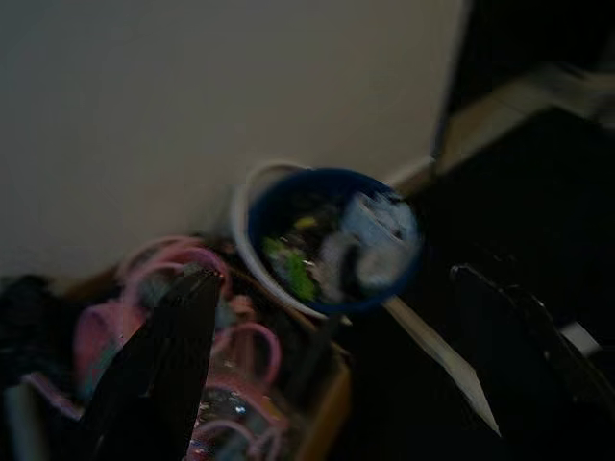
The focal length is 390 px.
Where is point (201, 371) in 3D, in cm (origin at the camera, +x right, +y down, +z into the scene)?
(-2.6, 3.3, 9.2)

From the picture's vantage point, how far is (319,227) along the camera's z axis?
676 millimetres

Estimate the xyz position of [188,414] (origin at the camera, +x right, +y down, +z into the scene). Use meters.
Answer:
(-0.026, 0.039, 0.083)

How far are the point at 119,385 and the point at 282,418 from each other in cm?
44.8

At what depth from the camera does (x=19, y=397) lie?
452 millimetres

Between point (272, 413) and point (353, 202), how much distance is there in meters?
0.40

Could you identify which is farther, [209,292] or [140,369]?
[209,292]

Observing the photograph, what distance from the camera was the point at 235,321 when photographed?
0.52 m

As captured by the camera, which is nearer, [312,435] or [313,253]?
[312,435]

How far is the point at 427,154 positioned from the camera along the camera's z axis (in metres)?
1.03

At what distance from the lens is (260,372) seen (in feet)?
1.73

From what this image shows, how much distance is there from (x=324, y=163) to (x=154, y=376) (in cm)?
74.8

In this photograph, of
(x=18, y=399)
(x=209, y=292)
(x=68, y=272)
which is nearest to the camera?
(x=209, y=292)

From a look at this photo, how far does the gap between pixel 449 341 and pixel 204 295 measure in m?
0.85

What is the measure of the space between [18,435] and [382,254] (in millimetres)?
536

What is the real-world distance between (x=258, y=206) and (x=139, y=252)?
206 mm

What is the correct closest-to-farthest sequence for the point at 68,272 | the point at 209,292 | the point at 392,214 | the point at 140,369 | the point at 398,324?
the point at 140,369 < the point at 209,292 < the point at 68,272 < the point at 392,214 < the point at 398,324

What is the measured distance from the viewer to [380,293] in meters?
0.62

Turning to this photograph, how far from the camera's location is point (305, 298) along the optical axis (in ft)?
1.95

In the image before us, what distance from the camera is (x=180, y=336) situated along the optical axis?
7.9 centimetres

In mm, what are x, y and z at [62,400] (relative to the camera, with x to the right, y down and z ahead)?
(-284, 196, 447)

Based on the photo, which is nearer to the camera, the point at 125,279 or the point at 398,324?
the point at 125,279

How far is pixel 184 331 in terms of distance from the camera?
8.2cm
